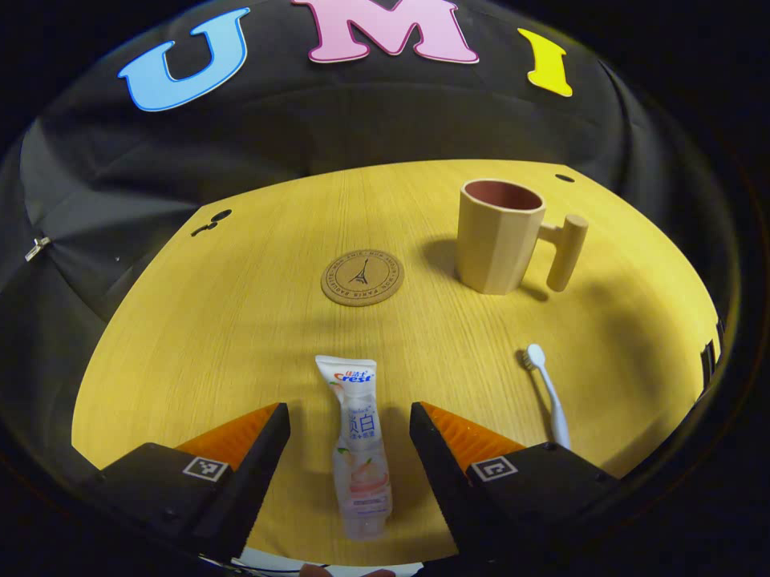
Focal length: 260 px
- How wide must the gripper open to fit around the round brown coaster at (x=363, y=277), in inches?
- 3.4 inches wide.
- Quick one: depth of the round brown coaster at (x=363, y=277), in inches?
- The round brown coaster at (x=363, y=277) sits about 10.6 inches away.
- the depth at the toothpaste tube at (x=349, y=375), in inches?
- Roughly 6.8 inches.
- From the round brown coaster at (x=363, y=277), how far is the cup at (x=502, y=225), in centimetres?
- My estimate is 15.1 centimetres.
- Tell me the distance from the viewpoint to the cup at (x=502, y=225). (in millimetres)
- Maybe 163 millimetres.
